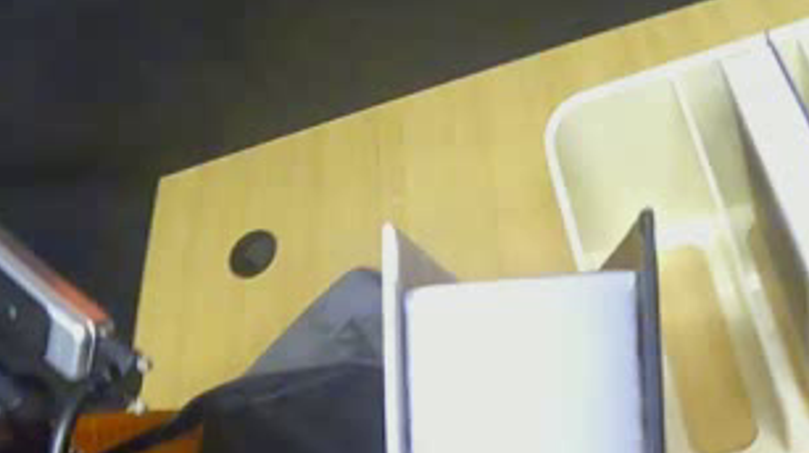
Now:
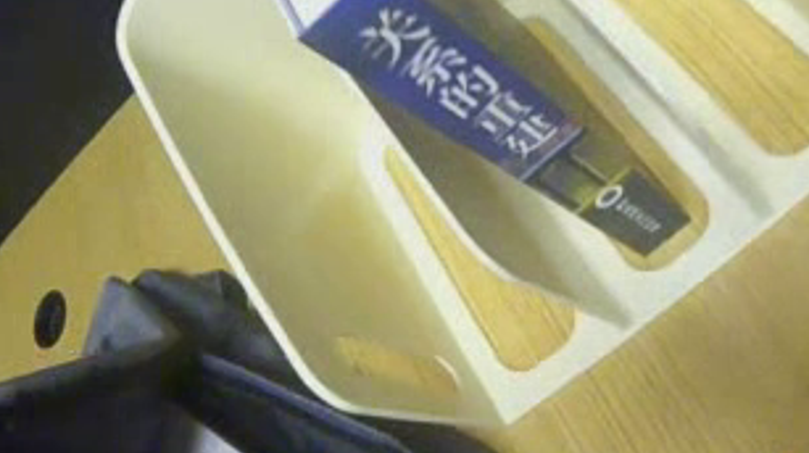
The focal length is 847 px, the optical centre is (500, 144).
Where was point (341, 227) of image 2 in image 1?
hidden
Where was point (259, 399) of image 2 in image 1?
hidden
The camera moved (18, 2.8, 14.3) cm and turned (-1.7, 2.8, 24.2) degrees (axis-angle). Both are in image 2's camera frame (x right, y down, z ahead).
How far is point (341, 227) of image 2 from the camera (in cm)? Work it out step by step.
Same point in image 1: hidden, so can't triangulate
Estimated depth ≈ 41.9 cm
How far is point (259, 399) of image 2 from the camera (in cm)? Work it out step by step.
Same point in image 1: hidden, so can't triangulate
Estimated depth ≈ 41.5 cm
